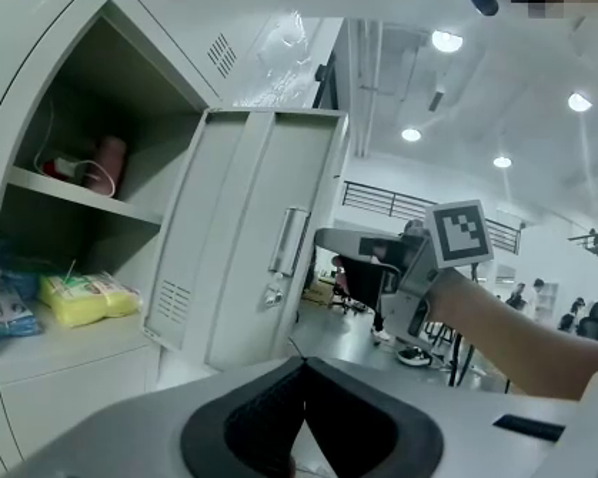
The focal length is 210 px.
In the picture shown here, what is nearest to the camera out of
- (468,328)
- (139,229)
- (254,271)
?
(468,328)

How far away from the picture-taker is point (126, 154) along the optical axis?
17.25 inches

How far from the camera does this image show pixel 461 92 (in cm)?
325.1

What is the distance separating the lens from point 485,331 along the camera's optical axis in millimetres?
180

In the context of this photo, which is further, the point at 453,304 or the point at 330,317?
the point at 330,317

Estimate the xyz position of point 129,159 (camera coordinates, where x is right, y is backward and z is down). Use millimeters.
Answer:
(-415, -437, -201)

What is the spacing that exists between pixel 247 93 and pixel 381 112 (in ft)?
17.591

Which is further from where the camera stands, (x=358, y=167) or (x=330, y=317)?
(x=358, y=167)

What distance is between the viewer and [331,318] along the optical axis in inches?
133.80

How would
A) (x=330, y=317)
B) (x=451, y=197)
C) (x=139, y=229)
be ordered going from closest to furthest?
1. (x=139, y=229)
2. (x=330, y=317)
3. (x=451, y=197)

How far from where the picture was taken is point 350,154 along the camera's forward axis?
5.798m

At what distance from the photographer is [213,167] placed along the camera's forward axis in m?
0.338

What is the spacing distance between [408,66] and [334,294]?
4.769m

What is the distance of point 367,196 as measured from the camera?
5.667m

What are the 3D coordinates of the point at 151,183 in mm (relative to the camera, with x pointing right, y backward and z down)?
(-323, -418, -126)

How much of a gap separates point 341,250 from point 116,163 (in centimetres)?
50.9

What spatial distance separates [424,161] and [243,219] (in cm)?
663.8

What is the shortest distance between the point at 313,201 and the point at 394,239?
0.114 metres

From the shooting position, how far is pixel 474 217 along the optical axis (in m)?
0.179

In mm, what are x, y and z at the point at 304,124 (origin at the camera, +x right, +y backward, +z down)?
(8, -302, -170)

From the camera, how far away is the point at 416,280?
0.609 ft

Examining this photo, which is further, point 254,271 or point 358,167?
point 358,167

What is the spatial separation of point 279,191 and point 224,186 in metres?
0.092
